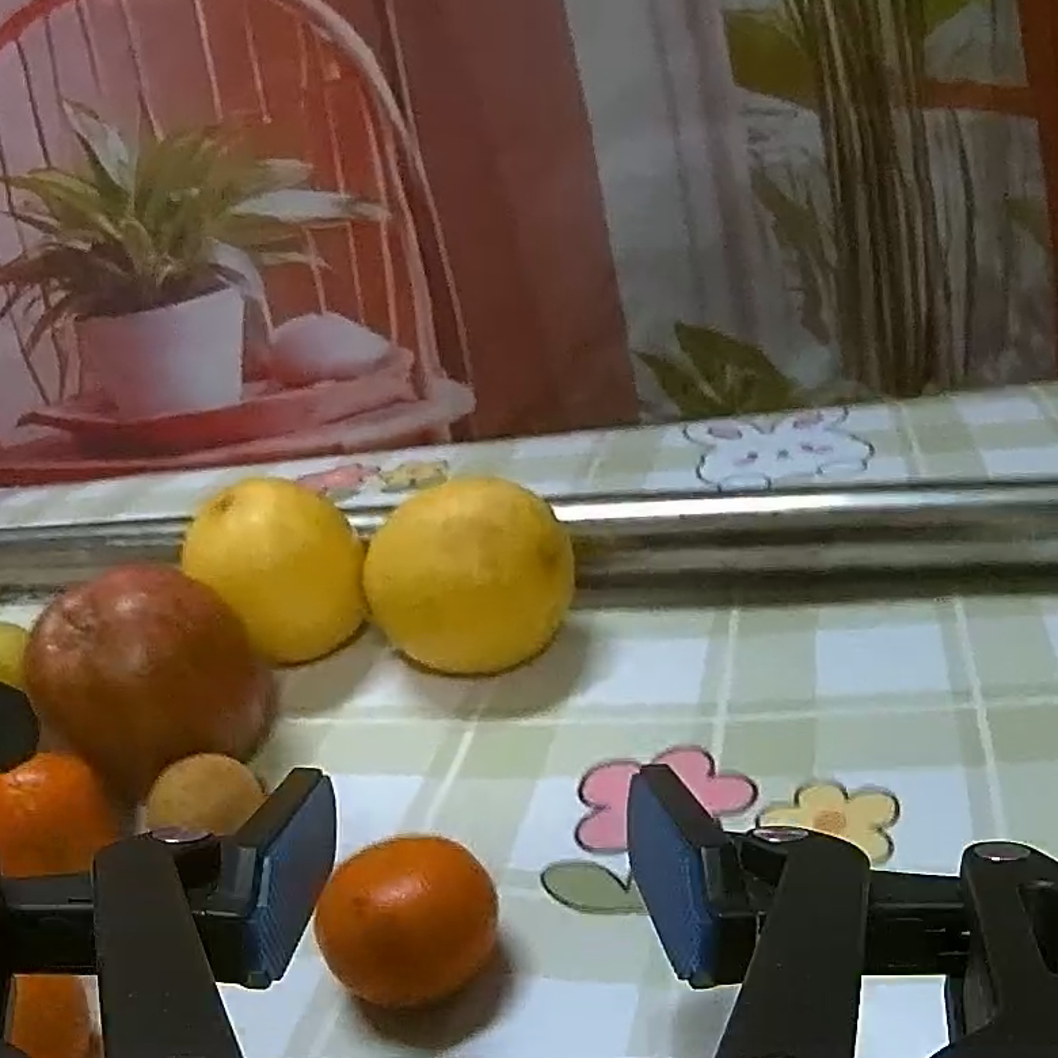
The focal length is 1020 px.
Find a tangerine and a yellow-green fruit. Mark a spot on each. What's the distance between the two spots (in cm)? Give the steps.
Tangerine: at (410, 909), depth ≈ 18.1 cm
Yellow-green fruit: at (471, 566), depth ≈ 27.0 cm
Gap across the image ≈ 6.4 cm
Depth gap = 27.0 − 18.1 = 8.9 cm
Total distance = √(gap across the image² + depth gap²) = √(6.4² + 8.9²) = 11.0 cm
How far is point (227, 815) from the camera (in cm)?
23.0
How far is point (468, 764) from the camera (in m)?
0.258
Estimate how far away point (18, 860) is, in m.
0.215
